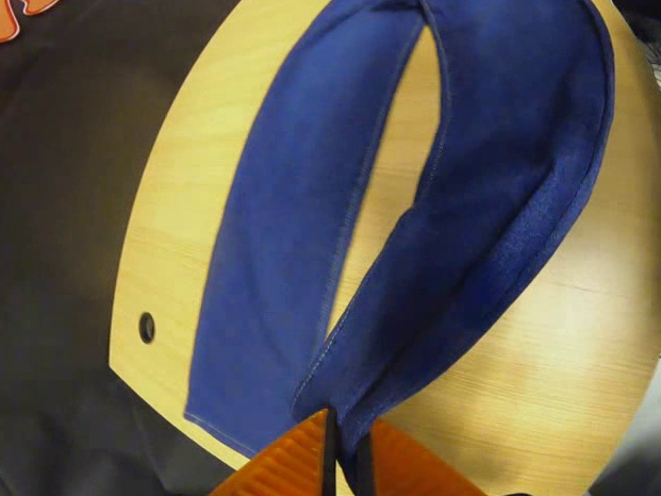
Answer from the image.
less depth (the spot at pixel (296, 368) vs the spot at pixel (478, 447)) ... spot at pixel (478, 447)
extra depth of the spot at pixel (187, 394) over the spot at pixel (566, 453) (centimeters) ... 26
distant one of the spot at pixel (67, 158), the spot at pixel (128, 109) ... spot at pixel (128, 109)
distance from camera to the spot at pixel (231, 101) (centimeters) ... 52
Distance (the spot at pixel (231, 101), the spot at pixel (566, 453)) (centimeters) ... 71
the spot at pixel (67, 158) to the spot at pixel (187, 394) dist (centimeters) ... 55
